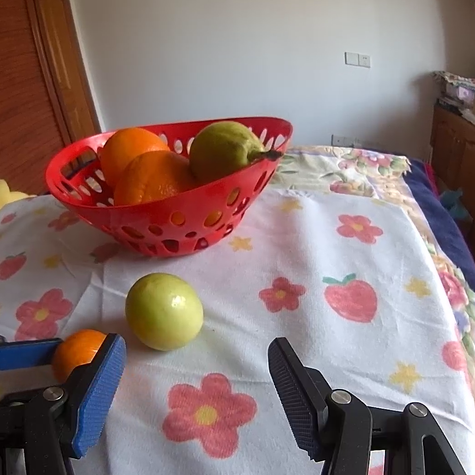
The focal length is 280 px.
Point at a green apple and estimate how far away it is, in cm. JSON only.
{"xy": [164, 312], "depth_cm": 16.3}
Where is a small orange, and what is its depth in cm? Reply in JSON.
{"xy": [126, 143], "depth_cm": 27.1}
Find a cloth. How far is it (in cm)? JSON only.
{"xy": [197, 465], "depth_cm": 13.1}
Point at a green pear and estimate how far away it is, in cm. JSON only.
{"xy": [225, 147], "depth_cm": 18.1}
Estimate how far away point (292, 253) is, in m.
0.25
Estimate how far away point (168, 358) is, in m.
0.19
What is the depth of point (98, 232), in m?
0.33
